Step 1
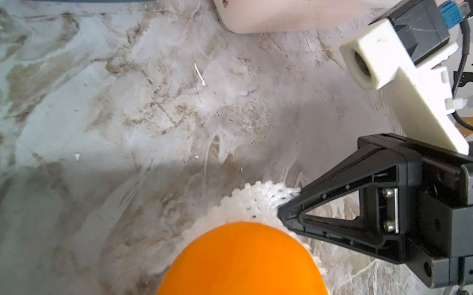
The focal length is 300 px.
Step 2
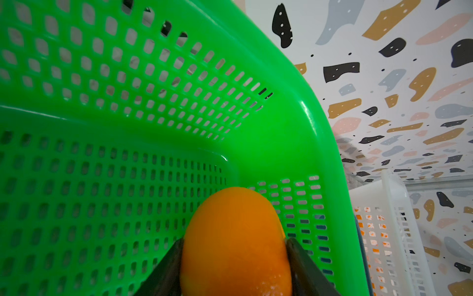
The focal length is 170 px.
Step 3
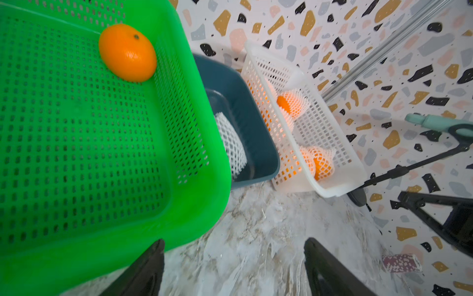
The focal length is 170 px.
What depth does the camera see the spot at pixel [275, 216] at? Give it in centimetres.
About 32.0 centimeters.
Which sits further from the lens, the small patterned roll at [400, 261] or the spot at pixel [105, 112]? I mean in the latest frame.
The small patterned roll at [400, 261].
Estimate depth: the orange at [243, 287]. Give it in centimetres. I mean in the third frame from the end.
About 8.2 centimeters.
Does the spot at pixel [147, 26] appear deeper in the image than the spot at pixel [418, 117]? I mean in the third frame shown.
No.
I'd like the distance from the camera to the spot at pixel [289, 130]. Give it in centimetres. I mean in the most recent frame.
About 27.9 centimeters.
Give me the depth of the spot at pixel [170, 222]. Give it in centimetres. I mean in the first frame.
About 18.2 centimeters.
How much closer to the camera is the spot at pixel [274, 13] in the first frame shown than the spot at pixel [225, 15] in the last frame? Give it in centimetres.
16.3 centimeters.
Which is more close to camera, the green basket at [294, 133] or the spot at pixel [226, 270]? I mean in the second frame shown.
The spot at pixel [226, 270].
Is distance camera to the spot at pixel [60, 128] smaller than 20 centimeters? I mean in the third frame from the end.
Yes.
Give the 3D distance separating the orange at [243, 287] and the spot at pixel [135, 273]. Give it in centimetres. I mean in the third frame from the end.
About 10.1 centimeters.
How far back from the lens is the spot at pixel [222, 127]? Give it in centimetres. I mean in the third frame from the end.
About 23.2 centimeters.
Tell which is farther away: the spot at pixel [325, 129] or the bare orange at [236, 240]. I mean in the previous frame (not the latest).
The spot at pixel [325, 129].
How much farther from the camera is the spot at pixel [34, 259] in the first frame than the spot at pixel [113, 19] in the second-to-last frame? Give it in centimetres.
6.6 centimeters.
